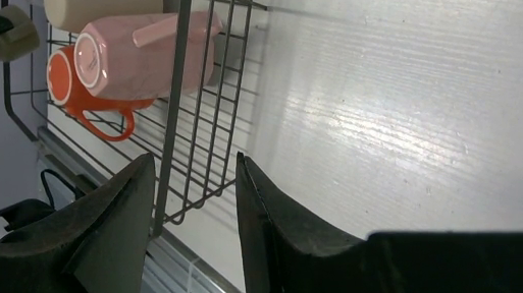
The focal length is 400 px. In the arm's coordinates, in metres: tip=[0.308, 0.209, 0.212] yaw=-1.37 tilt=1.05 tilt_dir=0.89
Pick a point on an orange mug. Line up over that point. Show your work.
Orange mug: pixel (69, 95)
Where the gripper would land: (415, 113)
Gap right in the picture ≈ -0.279 m
Gap up in the picture ≈ 0.002 m
Picture right, in the arm's axes = (cos(yaw), sin(yaw)) = (cos(-1.37), sin(-1.37)) = (0.199, -0.980)
Picture up, in the arm's axes = (-sin(yaw), cos(yaw)) = (0.980, 0.199)
Move = gap right × picture right + gap up × picture up = -0.279 × (0.199, -0.980) + 0.002 × (0.980, 0.199) = (-0.054, 0.274) m
Target = tip + move = (0.308, 0.209) + (-0.054, 0.274) = (0.254, 0.483) m
Distance to move = √((-0.054)² + 0.274²) = 0.279 m
Already lined up (within 0.02 m)? 0.279 ≥ 0.02, so no
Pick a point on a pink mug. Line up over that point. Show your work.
Pink mug: pixel (123, 52)
Where the gripper would land: (415, 113)
Gap right in the picture ≈ -0.183 m
Gap up in the picture ≈ 0.043 m
Picture right, in the arm's axes = (cos(yaw), sin(yaw)) = (cos(-1.37), sin(-1.37)) = (0.199, -0.980)
Picture up, in the arm's axes = (-sin(yaw), cos(yaw)) = (0.980, 0.199)
Move = gap right × picture right + gap up × picture up = -0.183 × (0.199, -0.980) + 0.043 × (0.980, 0.199) = (0.006, 0.188) m
Target = tip + move = (0.308, 0.209) + (0.006, 0.188) = (0.314, 0.397) m
Distance to move = √(0.006² + 0.188²) = 0.188 m
Already lined up (within 0.02 m)? 0.188 ≥ 0.02, so no
